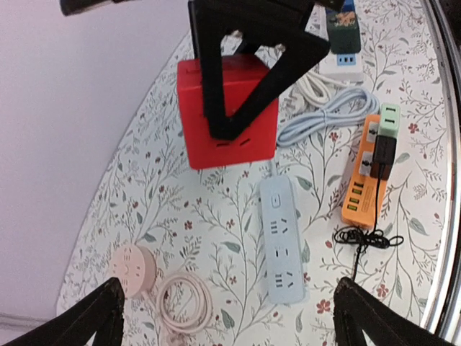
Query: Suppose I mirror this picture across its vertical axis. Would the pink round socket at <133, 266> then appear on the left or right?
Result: Right.
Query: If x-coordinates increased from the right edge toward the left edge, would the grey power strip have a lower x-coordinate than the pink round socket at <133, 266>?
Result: Yes.
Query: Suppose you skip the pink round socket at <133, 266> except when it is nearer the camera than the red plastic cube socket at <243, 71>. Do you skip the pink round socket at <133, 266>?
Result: Yes.
